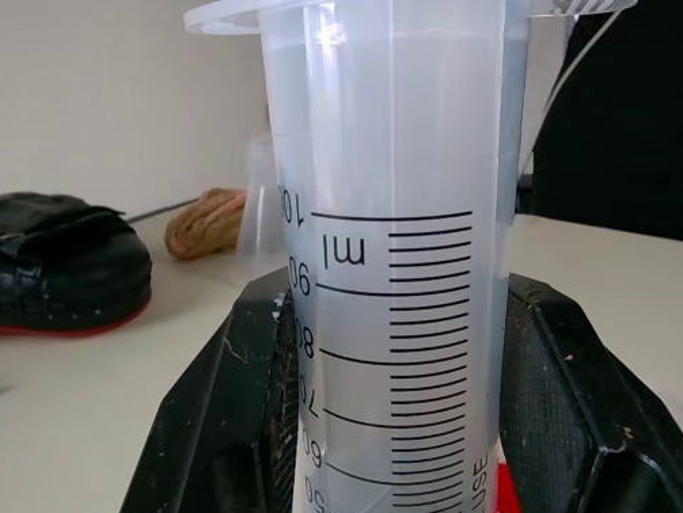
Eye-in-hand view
what depth is the spot at pixel (333,354) at
Answer in centimetres.
Answer:
approximately 8.0 centimeters
Judging from the image, how far is the spot at pixel (333,354) from the spot at pixel (361,221)? Answer in centimetres.
Answer:
approximately 2.2 centimeters
Estimate depth: the spot at pixel (490,325). Answer in centimetres.
Answer:
approximately 7.9 centimeters
